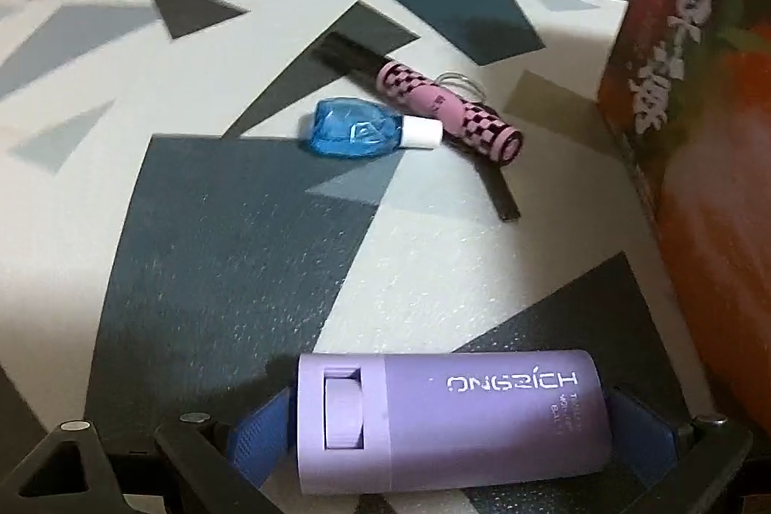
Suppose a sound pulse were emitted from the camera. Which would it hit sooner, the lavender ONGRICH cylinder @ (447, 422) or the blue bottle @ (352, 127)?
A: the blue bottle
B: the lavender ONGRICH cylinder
B

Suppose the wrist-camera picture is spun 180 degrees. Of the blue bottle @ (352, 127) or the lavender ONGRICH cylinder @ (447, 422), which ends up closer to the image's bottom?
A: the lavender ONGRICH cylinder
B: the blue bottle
B

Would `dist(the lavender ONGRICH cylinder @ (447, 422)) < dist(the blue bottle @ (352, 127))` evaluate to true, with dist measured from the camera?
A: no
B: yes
B

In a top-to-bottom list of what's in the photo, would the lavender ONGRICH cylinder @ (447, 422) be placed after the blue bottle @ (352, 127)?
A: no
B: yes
B

